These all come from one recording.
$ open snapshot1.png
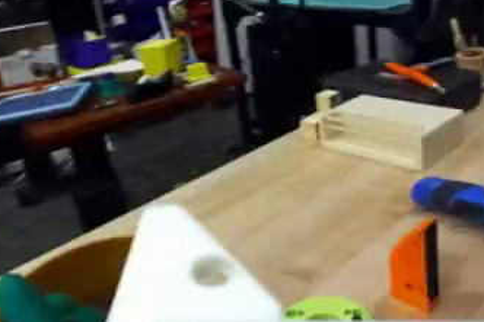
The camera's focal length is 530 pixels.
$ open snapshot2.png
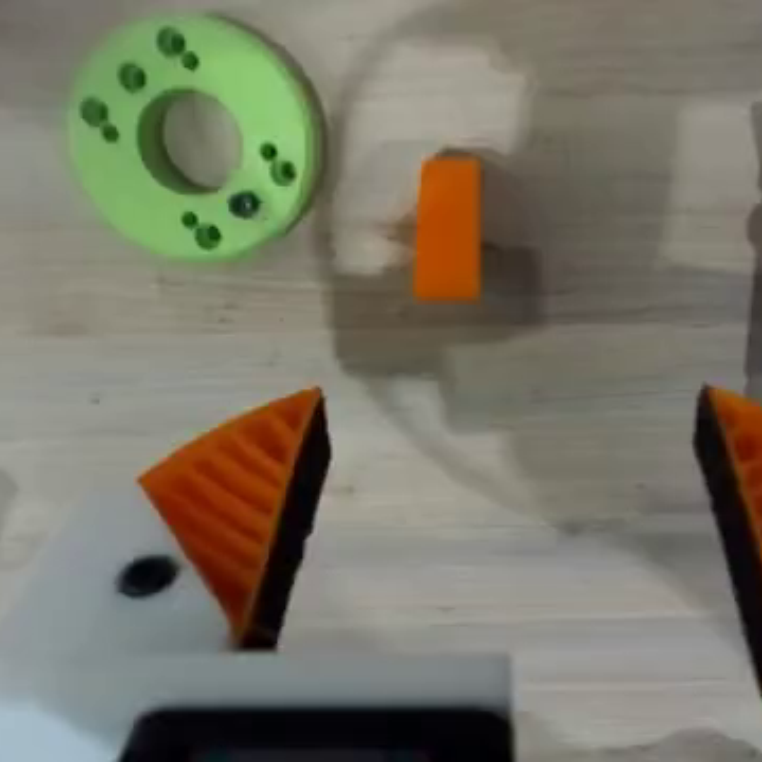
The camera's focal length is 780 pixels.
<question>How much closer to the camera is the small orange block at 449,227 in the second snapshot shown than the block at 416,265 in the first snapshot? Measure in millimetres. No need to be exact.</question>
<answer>218</answer>
